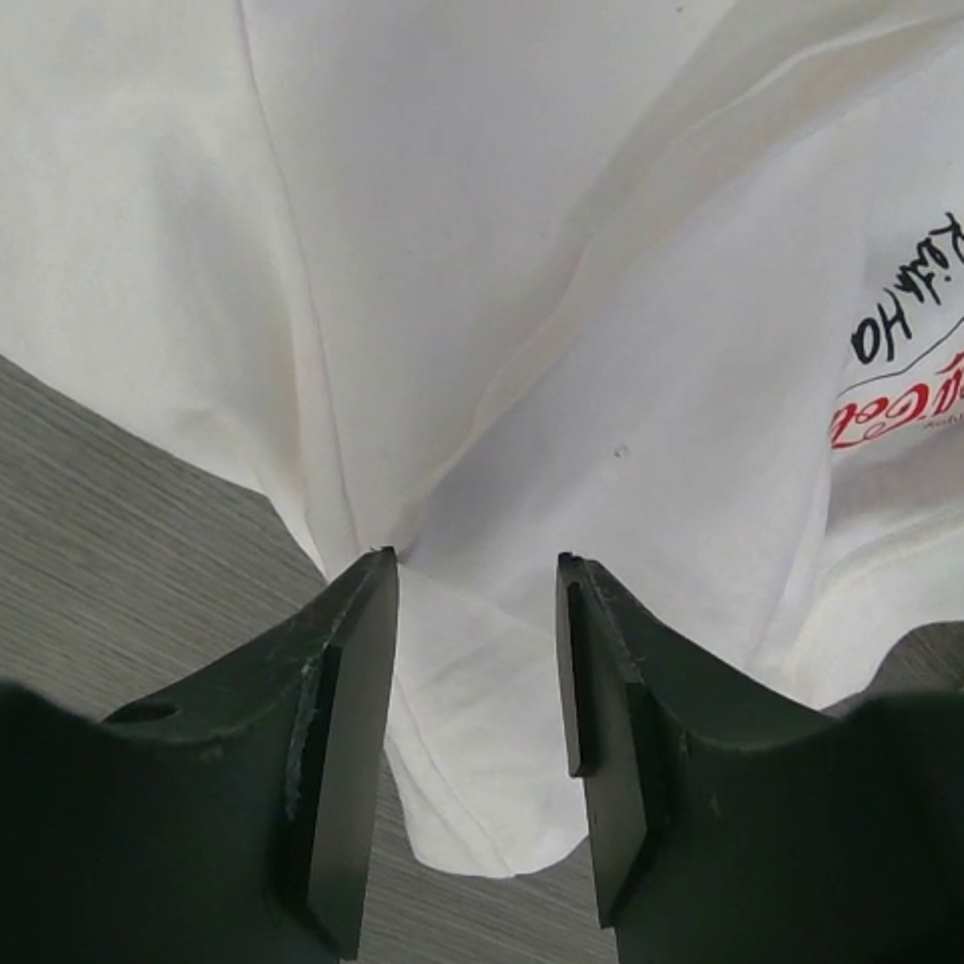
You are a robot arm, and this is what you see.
Question: how far is the hand from the white shirt seen at 493,726 at the finger tips
Answer: 5.7 centimeters

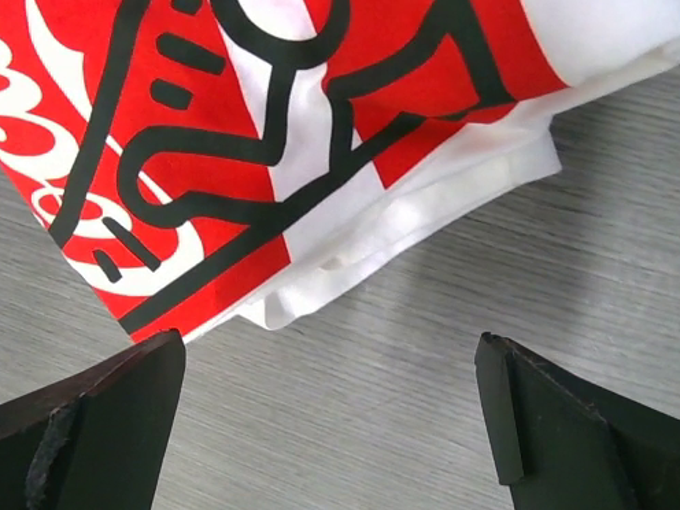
Question: how far is the hand from the folded t-shirt seen at 284,93 at the finger tips
Answer: 7.3 centimeters

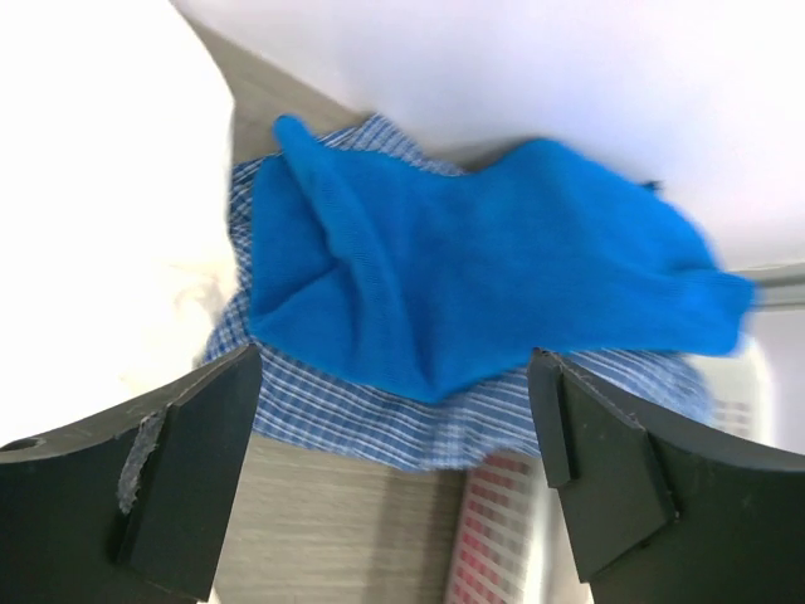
Question: how far is the hand from the blue-checked shirt seen at 377,428 at the finger tips
Answer: 11.2 centimeters

